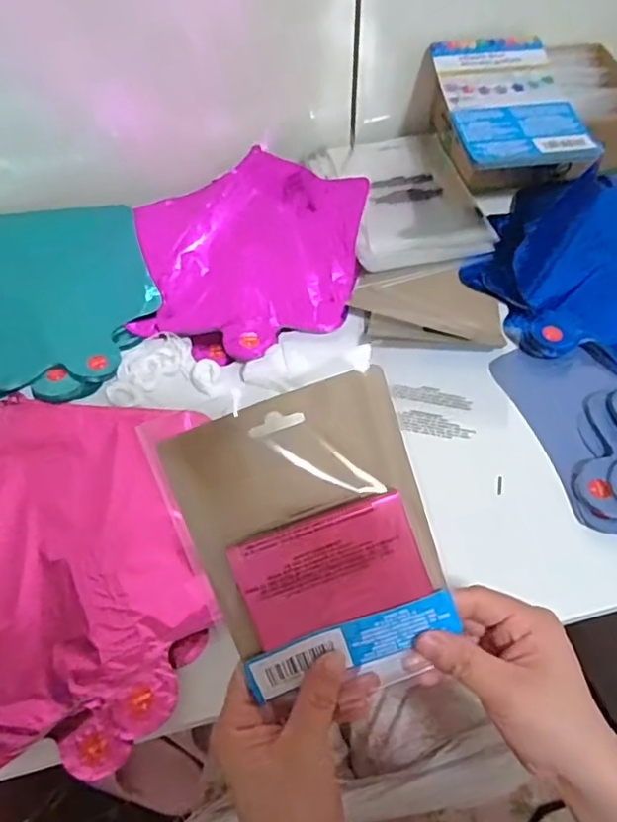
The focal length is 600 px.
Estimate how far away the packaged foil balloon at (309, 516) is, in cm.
29.9
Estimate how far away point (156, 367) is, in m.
0.50
